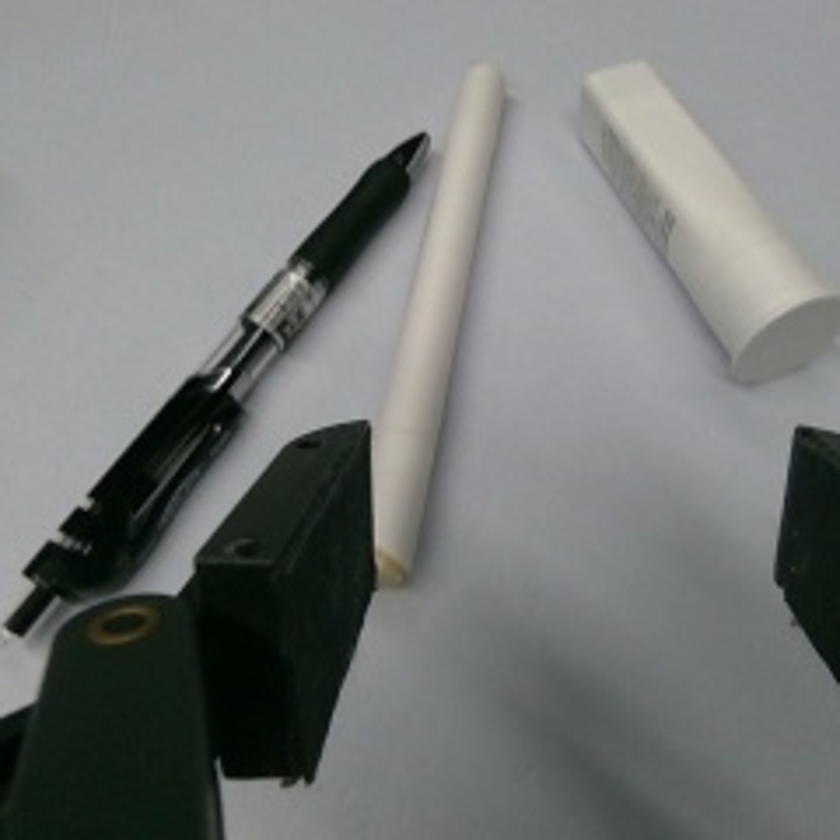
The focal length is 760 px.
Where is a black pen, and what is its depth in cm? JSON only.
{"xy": [99, 547], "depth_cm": 14.4}
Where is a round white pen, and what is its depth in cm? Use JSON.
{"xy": [407, 428], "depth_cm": 15.3}
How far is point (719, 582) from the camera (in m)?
0.149
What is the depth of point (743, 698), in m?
0.139
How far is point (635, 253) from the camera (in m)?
0.190
